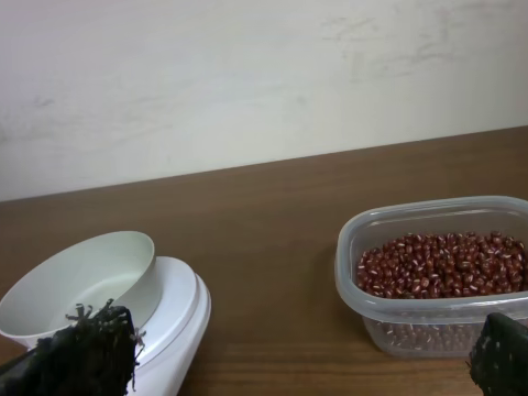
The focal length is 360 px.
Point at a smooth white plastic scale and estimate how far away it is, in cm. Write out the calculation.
Position in the image: (175, 326)
Edge pixels: (145, 324), (201, 337)
Size in pixels = √((201 − 145)² + (337 − 324)²) = 57 px
True size ≈ 4.6 cm
Distance from the camera = focal length × true size / size in pixels = 360 × 4.6 / 57 = 29.1 cm
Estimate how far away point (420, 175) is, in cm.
49.9
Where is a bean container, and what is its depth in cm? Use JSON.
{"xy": [417, 328], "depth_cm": 23.2}
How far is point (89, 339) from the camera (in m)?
0.078
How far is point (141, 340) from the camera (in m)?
0.276
